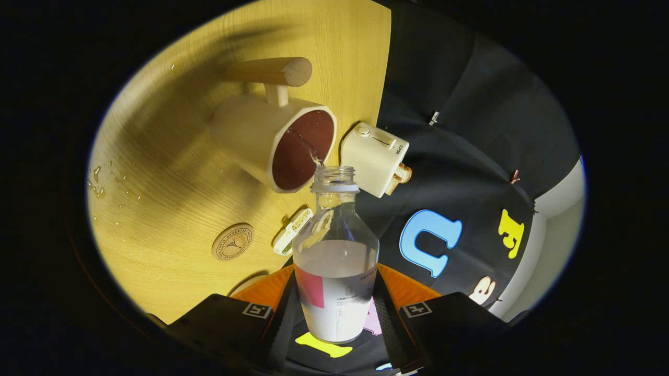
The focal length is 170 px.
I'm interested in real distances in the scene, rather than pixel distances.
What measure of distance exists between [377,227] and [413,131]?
68.4 centimetres

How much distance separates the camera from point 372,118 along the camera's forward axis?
1.762ft

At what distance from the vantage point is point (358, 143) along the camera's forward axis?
1.329 feet

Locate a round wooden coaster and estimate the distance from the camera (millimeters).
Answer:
[233,242], 232 millimeters

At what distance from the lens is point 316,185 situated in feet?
0.351

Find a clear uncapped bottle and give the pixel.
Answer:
[335, 256]

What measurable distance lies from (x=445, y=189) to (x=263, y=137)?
880mm

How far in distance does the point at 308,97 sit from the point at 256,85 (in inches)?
4.19

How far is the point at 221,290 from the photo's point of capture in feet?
0.782

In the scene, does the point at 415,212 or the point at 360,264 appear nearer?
the point at 360,264

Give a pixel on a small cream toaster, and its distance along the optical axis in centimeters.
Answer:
[374, 157], 39.5 centimeters

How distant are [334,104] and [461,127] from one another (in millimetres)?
916

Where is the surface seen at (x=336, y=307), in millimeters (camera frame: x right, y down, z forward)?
(-2, 90, 94)

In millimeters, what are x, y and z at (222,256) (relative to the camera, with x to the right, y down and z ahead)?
(-192, 117, 218)

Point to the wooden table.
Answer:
(172, 172)

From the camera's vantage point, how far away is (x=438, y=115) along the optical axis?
79.4 cm

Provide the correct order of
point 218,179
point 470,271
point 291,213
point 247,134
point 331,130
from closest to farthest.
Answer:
point 247,134
point 331,130
point 218,179
point 291,213
point 470,271

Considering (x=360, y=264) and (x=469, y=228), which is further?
(x=469, y=228)

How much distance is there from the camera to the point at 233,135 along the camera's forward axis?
9.3cm

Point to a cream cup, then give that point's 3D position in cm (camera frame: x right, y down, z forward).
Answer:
(272, 138), at (-3.5, -3.4, 8.1)

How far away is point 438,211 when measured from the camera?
703 millimetres

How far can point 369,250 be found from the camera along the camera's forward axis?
0.102m
